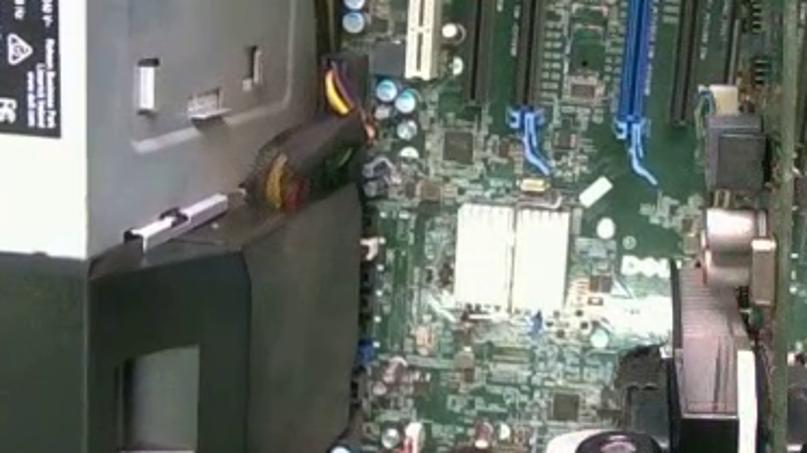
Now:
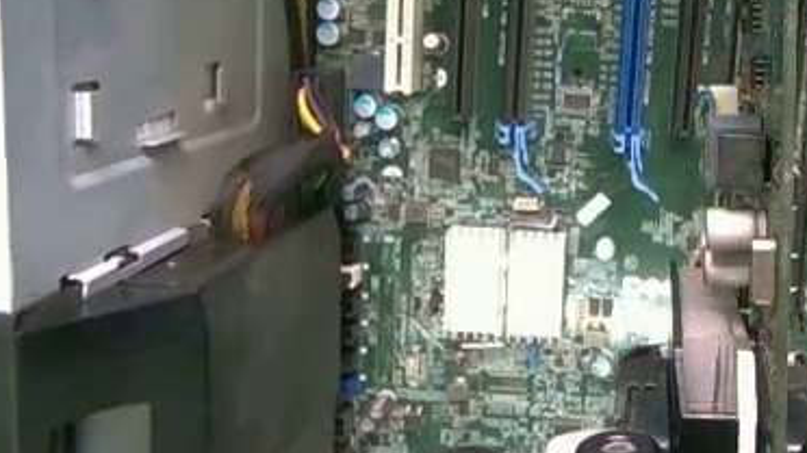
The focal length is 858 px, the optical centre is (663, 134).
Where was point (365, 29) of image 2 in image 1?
[387, 19]
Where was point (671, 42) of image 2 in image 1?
[672, 37]
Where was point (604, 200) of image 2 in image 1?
[605, 183]
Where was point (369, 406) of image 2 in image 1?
[382, 371]
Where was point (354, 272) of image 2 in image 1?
[372, 245]
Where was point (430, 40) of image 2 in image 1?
[448, 30]
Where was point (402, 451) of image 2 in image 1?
[411, 415]
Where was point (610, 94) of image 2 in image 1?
[614, 84]
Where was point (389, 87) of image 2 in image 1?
[409, 73]
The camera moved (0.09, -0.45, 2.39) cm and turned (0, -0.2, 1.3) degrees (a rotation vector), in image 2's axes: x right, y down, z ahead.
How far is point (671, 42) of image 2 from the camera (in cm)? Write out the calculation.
Match in image 1: (672, 37)
Lens distortion: small
With the camera's turn undone = (672, 37) rotated by (0, 0.2, -1.3) degrees = (673, 37)
Disparity in y = 37 - 42 = -5 px, too small to triangulate
Estimated depth ~ 31.0 cm
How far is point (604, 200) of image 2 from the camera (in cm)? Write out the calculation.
Match in image 1: (605, 183)
Lens distortion: small
With the camera's turn undone = (605, 183) rotated by (0, 0.2, -1.3) degrees = (609, 184)
Disparity in y = 184 - 200 = -16 px
Pixels from centre = 184 - 134 = 50 px
Depth = (focal length * move down - pixels from centre * move ahead) / disparity = (858 * (-0.45) - 50 * 2.39) / (-16) = (-386.1 - 119.5) / (-16) = -505.6 / (-16) = 31.6 cm
